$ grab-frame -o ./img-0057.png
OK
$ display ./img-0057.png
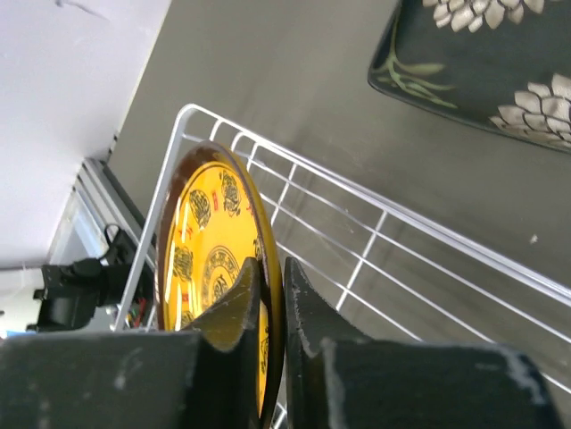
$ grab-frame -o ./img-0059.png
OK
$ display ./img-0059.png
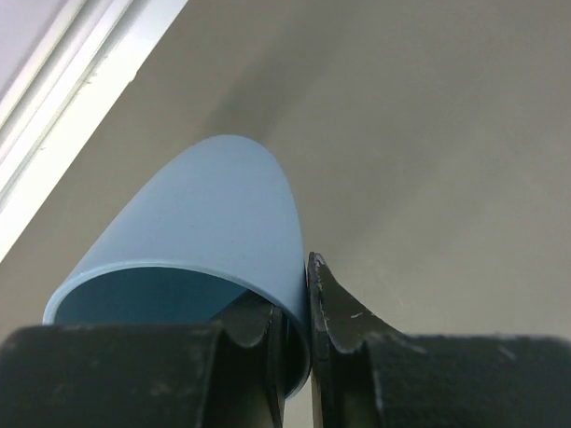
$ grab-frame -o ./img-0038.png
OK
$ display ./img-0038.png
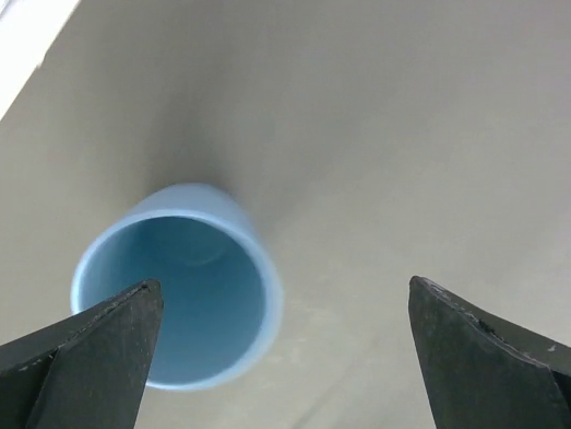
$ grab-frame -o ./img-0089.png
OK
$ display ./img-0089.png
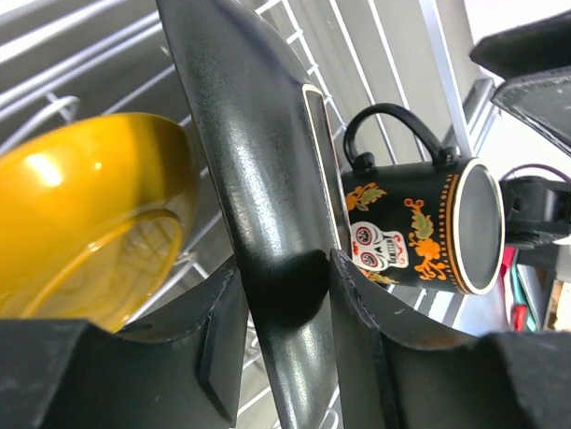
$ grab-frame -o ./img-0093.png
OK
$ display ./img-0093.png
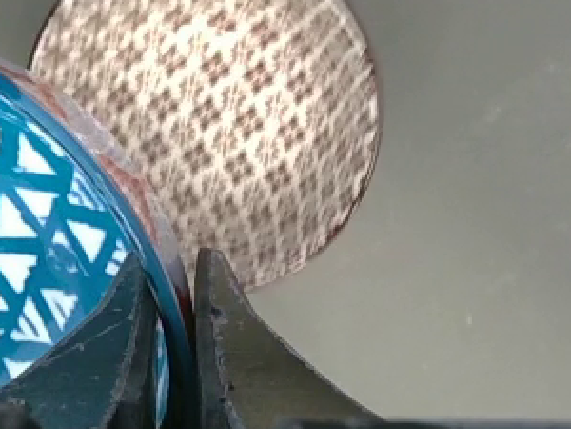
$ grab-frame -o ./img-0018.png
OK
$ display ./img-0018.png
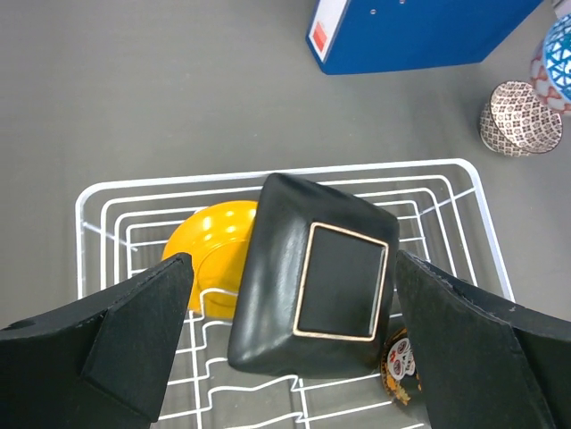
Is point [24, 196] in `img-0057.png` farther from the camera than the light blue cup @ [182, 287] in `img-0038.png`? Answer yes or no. yes
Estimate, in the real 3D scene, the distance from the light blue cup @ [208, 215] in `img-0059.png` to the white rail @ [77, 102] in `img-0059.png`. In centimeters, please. 19.8
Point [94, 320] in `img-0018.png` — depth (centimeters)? 7.9
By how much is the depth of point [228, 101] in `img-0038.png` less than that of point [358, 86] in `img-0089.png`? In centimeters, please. 13.7
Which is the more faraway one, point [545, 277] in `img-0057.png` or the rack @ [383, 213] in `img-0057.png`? rack @ [383, 213] in `img-0057.png`
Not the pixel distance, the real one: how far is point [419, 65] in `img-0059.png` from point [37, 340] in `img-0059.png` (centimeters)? 24.1
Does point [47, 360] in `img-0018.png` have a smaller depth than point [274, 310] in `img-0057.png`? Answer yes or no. yes
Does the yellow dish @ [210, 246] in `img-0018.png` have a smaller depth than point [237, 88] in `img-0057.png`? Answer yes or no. yes
